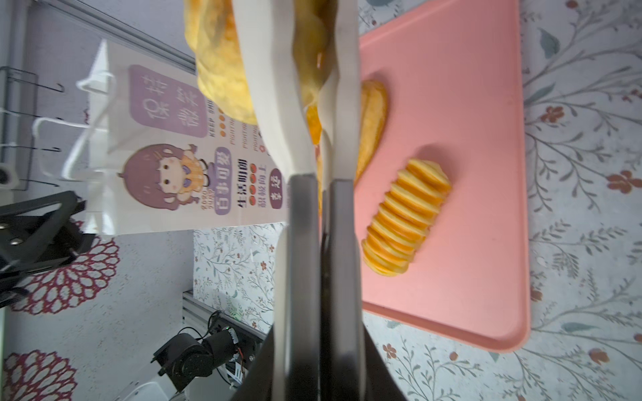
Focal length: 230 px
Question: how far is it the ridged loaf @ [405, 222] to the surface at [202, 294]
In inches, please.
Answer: 25.5in

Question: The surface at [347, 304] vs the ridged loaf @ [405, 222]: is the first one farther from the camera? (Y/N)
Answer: N

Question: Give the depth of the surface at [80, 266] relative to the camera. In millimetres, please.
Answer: 568mm

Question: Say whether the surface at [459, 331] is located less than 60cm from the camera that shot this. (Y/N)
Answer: Y

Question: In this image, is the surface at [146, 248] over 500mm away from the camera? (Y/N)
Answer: Y

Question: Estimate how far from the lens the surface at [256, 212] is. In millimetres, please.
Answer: 372mm

